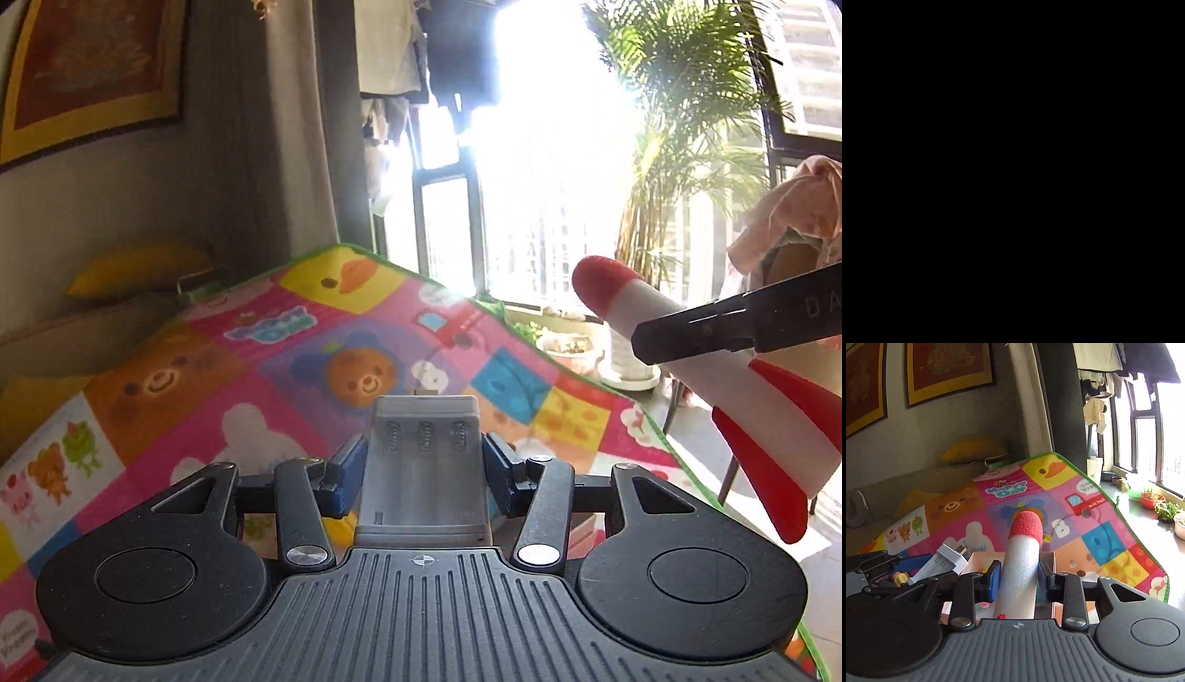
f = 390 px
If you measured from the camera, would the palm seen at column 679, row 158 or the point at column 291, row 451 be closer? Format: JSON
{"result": "point at column 291, row 451"}
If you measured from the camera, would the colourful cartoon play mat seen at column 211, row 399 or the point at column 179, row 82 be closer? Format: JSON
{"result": "colourful cartoon play mat seen at column 211, row 399"}
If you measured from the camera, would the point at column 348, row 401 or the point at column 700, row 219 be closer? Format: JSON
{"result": "point at column 348, row 401"}
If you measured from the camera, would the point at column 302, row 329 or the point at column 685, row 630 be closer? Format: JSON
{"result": "point at column 685, row 630"}
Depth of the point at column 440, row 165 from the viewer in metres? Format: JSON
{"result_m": 2.832}
